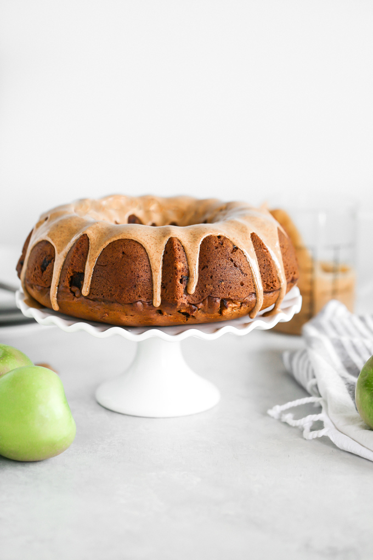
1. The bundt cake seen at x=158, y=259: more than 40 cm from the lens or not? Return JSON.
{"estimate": true}
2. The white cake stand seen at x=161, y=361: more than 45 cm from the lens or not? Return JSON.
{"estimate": true}
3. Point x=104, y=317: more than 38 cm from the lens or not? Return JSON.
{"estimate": true}
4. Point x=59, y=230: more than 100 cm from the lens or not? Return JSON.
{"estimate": false}
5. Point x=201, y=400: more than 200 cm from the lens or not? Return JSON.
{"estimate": false}
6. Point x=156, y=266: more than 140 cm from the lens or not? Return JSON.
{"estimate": false}
